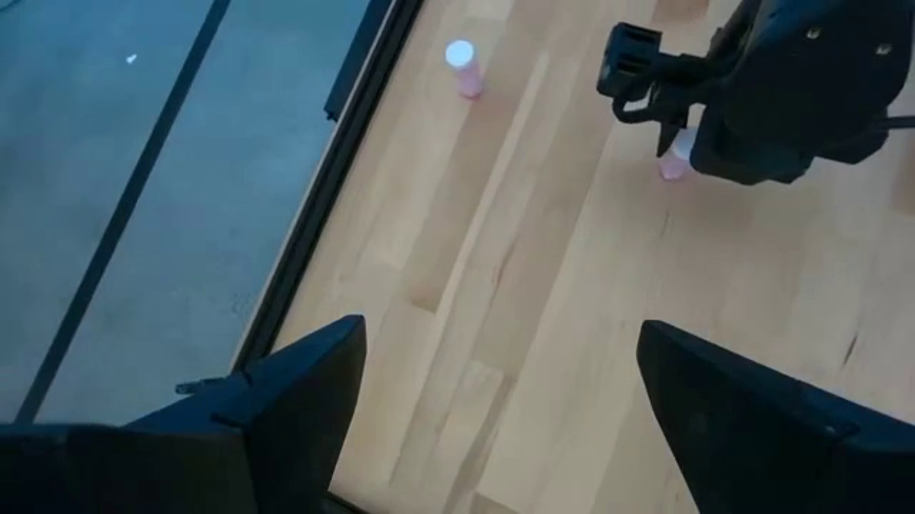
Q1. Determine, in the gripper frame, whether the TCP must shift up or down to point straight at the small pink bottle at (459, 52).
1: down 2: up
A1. 2

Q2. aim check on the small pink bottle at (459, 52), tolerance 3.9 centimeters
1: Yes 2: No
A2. 2

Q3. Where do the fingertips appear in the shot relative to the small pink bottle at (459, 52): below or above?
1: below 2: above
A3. 1

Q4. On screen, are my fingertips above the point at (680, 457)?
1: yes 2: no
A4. 1

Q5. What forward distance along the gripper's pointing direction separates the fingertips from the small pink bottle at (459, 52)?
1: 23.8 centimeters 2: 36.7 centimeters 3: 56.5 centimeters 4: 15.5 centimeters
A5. 2

